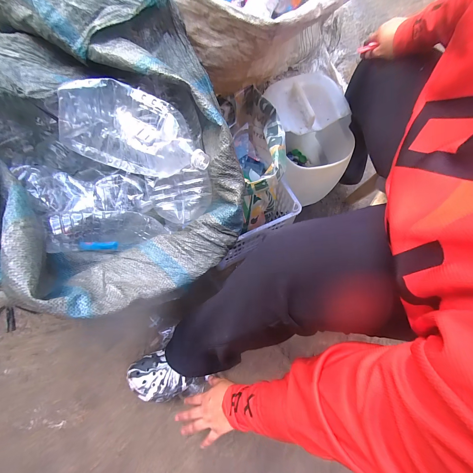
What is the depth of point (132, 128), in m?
0.388
